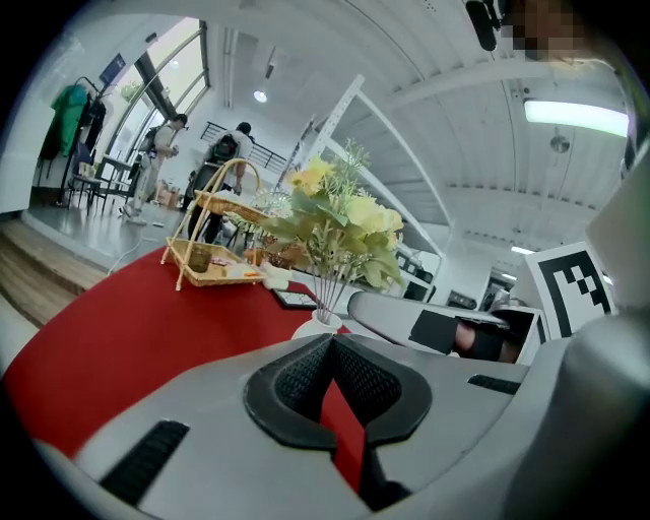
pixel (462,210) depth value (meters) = 2.52
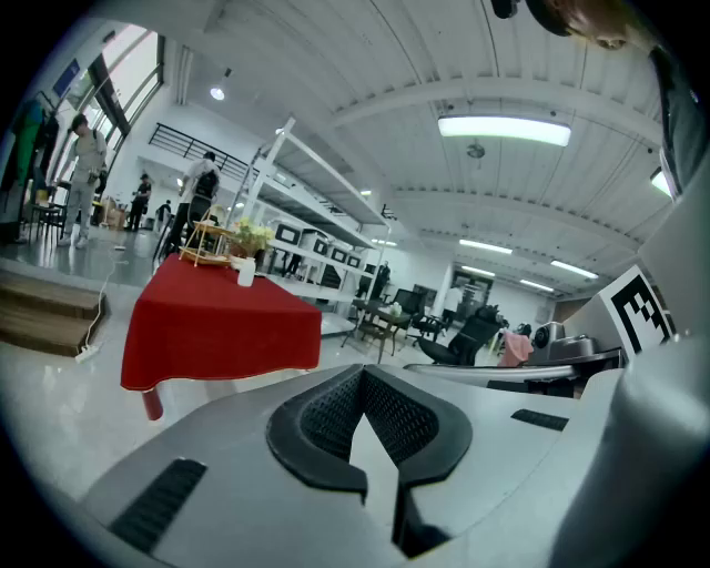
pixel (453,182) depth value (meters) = 2.25
